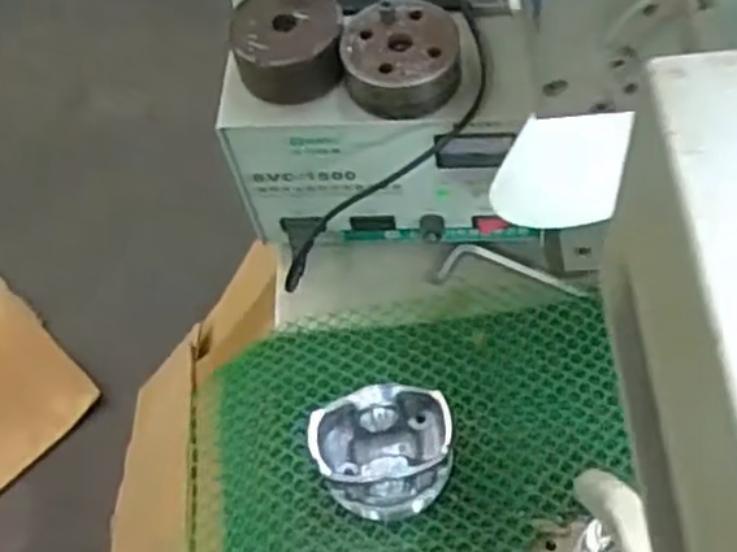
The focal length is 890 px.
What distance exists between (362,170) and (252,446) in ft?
0.64

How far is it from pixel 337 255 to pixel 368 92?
0.548ft

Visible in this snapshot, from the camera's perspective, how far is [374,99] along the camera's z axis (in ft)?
1.70

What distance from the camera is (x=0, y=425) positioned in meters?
1.44

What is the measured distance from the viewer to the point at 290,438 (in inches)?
22.73

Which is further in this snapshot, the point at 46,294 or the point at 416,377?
the point at 46,294

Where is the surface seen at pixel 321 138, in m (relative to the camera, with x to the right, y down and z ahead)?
(-0.029, -0.086, 0.555)

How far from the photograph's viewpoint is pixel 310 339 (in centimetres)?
62.5

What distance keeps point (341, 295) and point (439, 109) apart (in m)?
0.18

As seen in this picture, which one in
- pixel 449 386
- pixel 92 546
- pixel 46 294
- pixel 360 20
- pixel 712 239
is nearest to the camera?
pixel 712 239

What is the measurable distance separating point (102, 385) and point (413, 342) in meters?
0.98

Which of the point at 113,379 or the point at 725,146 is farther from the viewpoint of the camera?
the point at 113,379

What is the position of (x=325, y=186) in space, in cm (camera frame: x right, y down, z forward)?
(-2.9, -6.1, 60.2)

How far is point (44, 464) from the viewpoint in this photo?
141.0cm

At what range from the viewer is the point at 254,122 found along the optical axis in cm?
55.2

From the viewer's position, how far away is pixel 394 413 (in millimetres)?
542

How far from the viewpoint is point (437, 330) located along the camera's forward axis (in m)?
0.62

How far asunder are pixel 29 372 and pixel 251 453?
3.352 ft

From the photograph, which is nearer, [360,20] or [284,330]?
[360,20]

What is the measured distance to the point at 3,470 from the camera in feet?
4.58

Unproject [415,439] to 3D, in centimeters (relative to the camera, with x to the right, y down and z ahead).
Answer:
(2.9, 10.1, 55.1)

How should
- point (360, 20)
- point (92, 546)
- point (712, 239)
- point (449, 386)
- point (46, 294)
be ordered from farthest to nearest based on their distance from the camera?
point (46, 294)
point (92, 546)
point (449, 386)
point (360, 20)
point (712, 239)

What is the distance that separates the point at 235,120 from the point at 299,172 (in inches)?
2.27
